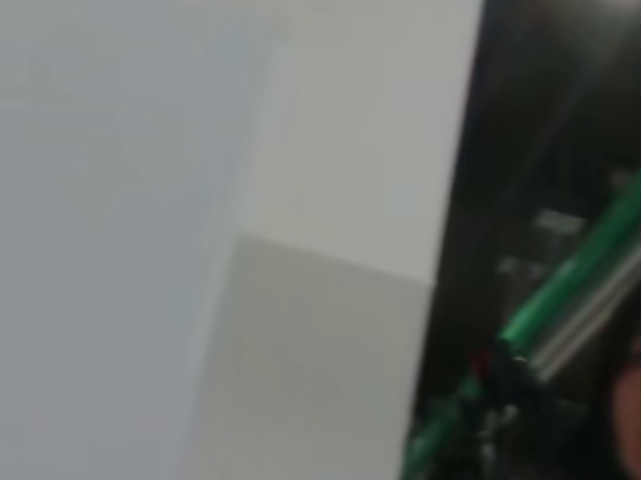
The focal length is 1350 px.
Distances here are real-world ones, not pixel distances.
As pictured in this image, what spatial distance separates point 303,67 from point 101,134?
4.684 feet

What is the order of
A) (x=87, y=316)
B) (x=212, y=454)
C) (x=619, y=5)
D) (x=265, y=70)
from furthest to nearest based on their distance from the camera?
(x=619, y=5) → (x=212, y=454) → (x=265, y=70) → (x=87, y=316)

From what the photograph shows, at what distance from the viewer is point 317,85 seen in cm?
237.7

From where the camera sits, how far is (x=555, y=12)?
439.2 centimetres

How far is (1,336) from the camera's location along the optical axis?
2.928 feet

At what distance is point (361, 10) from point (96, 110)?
60.27 inches

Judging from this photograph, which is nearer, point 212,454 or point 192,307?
point 192,307

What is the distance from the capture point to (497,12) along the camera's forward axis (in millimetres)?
4455

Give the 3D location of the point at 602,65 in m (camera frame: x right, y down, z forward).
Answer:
(0.893, -0.560, 4.508)

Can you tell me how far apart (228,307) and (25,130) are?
121.3 cm

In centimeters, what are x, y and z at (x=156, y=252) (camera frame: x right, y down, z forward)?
(-11.6, 0.9, 95.6)

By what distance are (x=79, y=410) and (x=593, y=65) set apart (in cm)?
383.2

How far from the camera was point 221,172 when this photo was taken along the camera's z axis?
100.3 centimetres

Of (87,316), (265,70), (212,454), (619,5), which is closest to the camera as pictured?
(87,316)

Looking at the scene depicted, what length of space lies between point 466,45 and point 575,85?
219.5cm

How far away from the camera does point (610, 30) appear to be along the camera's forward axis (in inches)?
172.97

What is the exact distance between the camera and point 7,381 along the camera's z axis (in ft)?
2.889

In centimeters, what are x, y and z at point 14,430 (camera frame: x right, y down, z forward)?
(-19.9, 12.5, 86.8)

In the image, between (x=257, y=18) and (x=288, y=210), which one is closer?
(x=257, y=18)

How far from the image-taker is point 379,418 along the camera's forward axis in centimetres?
213.3

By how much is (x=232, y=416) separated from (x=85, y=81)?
116.3 centimetres

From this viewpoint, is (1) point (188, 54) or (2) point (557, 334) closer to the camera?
(1) point (188, 54)

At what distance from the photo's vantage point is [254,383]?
2.121 m
